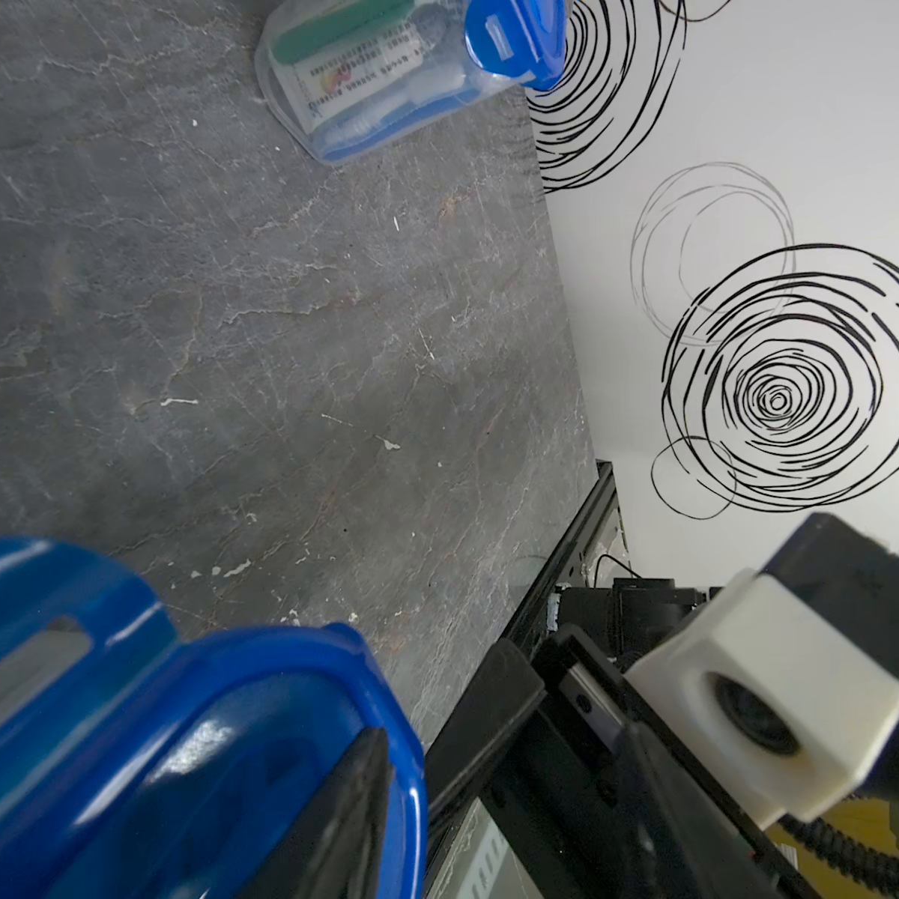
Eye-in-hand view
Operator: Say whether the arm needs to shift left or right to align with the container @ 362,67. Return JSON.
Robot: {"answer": "left"}
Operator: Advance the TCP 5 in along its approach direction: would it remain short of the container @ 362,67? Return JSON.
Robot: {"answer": true}
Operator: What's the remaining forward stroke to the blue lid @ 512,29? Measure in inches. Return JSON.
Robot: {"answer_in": 8.0}
